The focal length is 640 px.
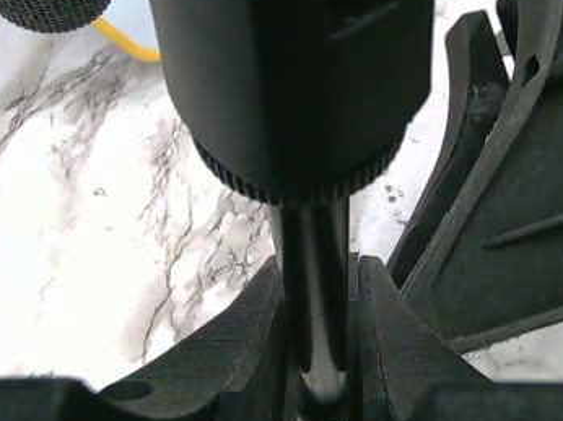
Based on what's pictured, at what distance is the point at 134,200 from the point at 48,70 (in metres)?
0.120

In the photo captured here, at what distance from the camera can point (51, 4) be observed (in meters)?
0.179

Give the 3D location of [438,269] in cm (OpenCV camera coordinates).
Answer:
(3.9, 1.5, 15.7)

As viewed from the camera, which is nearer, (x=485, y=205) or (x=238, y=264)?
(x=485, y=205)

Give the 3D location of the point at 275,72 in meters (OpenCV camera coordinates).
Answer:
(0.000, -0.014, 0.067)

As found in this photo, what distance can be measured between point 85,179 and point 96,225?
3.2 centimetres

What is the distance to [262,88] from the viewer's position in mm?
68

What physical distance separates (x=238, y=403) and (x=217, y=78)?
35 millimetres

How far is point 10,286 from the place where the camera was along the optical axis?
36.2cm

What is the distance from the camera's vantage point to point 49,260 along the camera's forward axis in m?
0.367

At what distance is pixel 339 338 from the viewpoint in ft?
0.388

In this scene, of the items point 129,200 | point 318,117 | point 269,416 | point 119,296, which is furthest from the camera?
point 129,200

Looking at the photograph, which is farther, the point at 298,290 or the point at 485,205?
the point at 485,205

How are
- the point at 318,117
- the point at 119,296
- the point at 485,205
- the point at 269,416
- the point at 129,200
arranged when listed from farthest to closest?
the point at 129,200 > the point at 119,296 > the point at 485,205 > the point at 269,416 > the point at 318,117

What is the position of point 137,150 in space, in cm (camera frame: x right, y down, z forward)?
(-8.5, -3.7, 39.5)

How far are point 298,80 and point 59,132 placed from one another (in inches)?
14.46

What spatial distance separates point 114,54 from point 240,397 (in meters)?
0.395

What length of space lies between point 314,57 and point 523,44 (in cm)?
12.0

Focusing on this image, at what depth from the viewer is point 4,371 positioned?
0.341 m

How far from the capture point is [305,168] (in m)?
0.075

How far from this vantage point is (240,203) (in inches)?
14.62

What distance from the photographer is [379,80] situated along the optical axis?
71mm

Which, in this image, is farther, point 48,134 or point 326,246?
point 48,134
